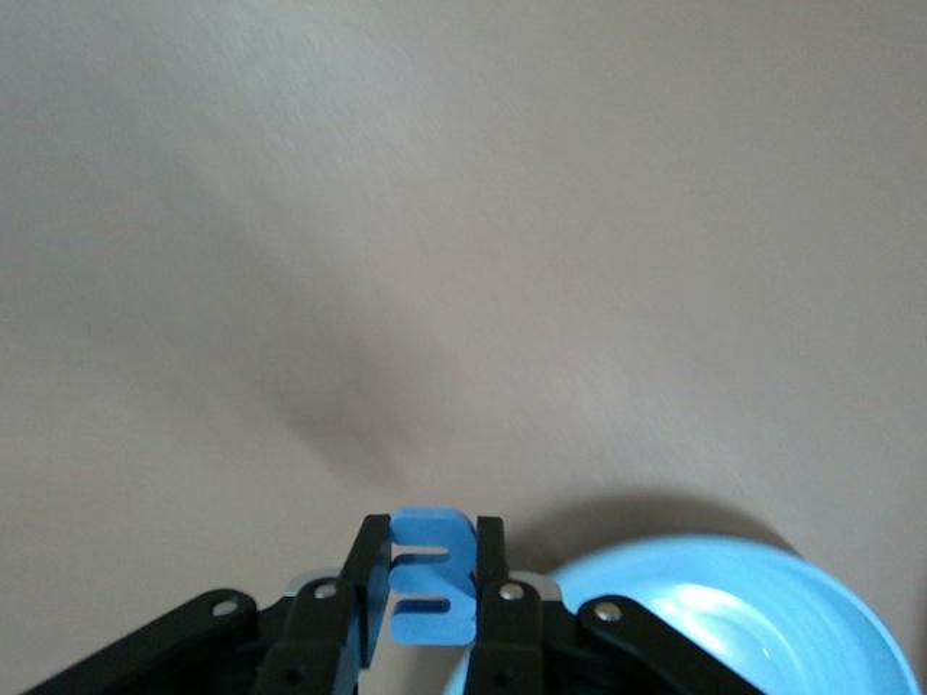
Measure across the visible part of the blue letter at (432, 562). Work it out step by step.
True span ~ 3.7 cm
Opposite edges: (432, 508), (432, 645)
Span in the image = 645 - 508 = 137 px
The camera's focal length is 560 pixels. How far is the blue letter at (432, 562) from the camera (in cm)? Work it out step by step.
Depth = focal length * true span / span in the image = 560 * 3.7 / 137 = 15.1 cm
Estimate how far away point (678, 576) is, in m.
0.22
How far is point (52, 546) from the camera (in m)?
0.22
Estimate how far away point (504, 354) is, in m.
0.22
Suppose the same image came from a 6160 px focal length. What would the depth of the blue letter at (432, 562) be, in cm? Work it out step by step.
Depth = focal length * true span / span in the image = 6160 * 3.7 / 137 = 166.4 cm
